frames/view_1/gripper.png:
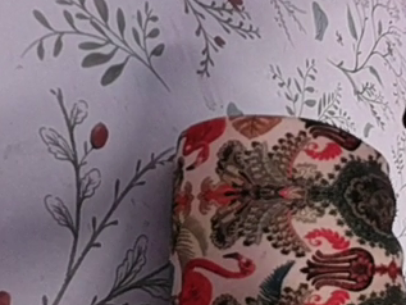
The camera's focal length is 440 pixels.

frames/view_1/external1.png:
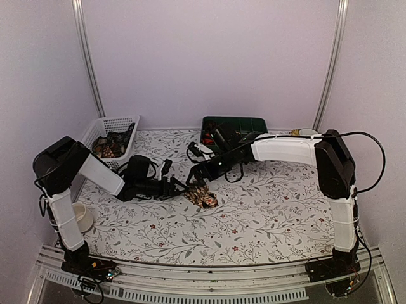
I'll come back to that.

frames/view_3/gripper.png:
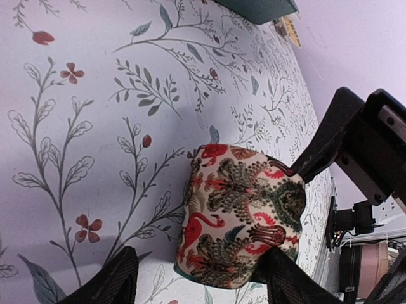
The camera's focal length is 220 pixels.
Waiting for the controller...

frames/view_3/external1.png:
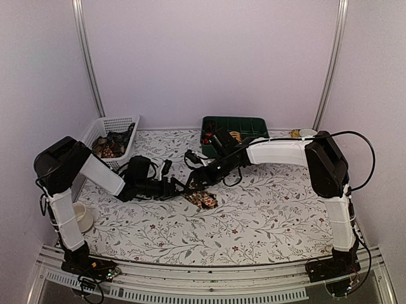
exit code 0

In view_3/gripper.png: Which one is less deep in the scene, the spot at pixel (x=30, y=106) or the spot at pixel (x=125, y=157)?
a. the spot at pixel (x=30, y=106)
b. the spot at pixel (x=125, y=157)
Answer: a
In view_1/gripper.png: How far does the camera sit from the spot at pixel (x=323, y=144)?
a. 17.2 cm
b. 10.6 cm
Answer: b
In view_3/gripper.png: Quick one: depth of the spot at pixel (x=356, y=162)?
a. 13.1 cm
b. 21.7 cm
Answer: a
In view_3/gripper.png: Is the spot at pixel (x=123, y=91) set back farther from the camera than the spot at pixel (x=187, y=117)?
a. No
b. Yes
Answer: a
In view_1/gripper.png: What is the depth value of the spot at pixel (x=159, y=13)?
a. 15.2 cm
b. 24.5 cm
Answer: a
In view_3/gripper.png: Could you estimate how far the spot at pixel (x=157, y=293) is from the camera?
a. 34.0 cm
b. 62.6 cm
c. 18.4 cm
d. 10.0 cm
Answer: d
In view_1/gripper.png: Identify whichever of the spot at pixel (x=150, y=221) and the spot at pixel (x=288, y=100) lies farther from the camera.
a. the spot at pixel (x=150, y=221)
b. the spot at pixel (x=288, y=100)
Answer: b
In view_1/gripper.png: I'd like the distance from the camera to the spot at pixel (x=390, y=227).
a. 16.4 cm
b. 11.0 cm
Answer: b
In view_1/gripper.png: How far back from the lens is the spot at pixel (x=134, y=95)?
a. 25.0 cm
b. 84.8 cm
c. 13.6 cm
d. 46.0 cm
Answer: c
